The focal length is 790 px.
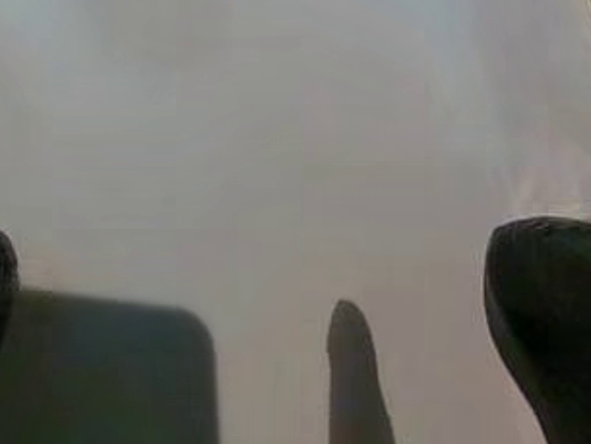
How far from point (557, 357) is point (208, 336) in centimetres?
5.8

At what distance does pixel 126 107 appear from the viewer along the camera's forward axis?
13.1 centimetres

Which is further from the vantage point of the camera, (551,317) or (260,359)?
(260,359)

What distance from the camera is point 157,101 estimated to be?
0.448ft

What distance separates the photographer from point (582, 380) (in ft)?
0.280

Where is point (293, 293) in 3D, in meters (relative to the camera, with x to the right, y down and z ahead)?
(-0.001, 0.013, 0.145)

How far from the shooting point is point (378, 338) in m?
0.156

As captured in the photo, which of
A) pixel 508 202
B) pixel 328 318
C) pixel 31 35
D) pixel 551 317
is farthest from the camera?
pixel 508 202

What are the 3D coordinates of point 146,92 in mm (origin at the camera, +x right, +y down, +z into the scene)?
(-26, -23, 135)

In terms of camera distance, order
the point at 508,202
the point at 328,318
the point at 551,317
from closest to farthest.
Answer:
the point at 551,317
the point at 328,318
the point at 508,202

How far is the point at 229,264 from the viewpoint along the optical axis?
0.447ft

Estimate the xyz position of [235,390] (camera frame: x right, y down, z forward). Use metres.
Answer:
(-0.010, 0.028, 0.130)

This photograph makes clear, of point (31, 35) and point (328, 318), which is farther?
point (328, 318)

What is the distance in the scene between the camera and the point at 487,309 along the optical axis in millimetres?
108

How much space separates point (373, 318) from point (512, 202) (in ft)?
0.260

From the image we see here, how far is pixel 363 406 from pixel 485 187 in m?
0.083

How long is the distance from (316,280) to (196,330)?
0.030 m

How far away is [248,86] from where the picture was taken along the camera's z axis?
0.155 metres

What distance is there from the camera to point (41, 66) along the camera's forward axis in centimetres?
12.1

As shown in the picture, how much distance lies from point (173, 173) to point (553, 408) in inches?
2.78

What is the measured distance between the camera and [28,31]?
0.121 m

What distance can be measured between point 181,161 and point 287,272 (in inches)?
1.12

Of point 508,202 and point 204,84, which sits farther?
point 508,202
